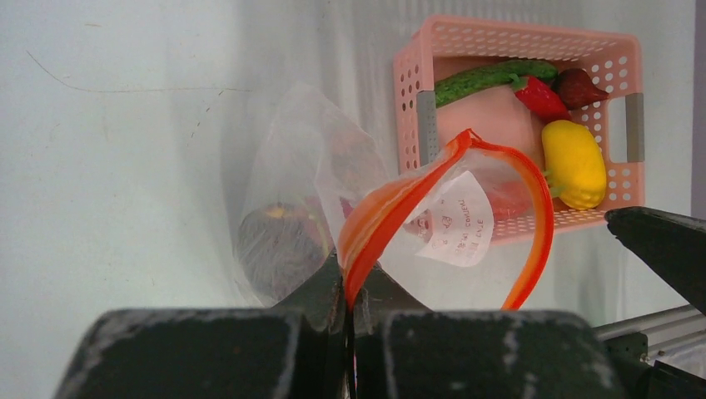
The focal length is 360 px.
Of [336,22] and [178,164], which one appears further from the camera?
[336,22]

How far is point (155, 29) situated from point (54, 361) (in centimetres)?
28.5

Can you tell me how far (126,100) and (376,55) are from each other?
0.785 ft

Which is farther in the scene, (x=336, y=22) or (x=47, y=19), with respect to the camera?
(x=336, y=22)

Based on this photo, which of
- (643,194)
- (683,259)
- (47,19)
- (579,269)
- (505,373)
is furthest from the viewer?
(579,269)

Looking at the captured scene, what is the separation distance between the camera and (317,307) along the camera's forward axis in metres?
0.08

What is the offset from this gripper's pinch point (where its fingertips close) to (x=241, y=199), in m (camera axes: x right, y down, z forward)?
(-0.104, -0.020, 0.185)

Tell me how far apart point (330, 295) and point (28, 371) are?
13.23 inches

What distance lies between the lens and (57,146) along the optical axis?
0.920 feet

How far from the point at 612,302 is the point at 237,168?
567mm

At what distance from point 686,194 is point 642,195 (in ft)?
0.91

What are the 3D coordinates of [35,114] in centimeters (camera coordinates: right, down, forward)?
(-24.8, -6.6, 27.5)

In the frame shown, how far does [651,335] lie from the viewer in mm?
569

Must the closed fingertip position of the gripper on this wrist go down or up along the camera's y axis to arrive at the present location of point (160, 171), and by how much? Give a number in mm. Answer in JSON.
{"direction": "up", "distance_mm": 44}

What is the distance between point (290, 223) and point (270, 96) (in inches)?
4.80

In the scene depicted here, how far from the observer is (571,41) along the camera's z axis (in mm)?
393

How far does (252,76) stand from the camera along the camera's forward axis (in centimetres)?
33.3

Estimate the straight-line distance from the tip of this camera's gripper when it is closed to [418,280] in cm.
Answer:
28.0

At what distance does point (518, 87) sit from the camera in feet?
1.34

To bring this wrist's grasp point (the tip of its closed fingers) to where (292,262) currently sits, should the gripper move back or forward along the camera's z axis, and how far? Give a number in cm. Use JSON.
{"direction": "forward", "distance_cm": 19.0}

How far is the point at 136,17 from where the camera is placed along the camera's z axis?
0.30m

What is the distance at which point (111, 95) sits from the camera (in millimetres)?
293

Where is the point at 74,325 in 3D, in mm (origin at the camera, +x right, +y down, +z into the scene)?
(-230, 103, 289)

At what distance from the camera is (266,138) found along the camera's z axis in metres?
0.34

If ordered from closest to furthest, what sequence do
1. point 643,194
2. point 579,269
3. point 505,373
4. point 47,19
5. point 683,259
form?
point 505,373, point 683,259, point 47,19, point 643,194, point 579,269

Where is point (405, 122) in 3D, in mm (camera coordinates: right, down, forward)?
(51, -80, 369)
